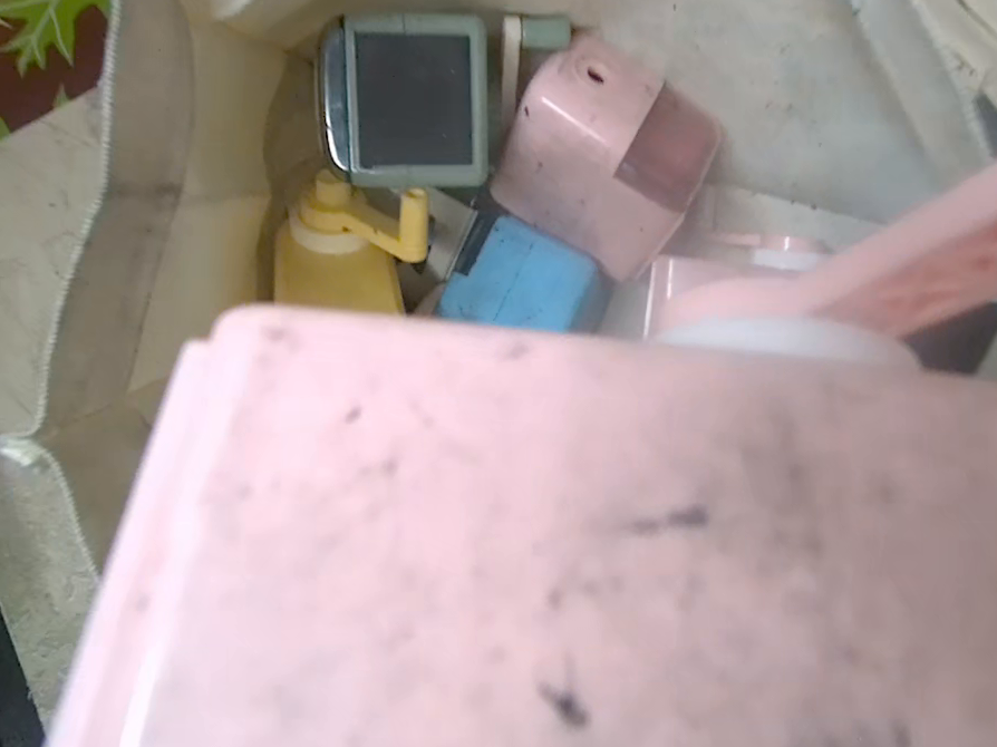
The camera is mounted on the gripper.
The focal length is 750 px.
Tell me the width of the pink pencil sharpener near <607, 157> in the real world. 7.6 centimeters.
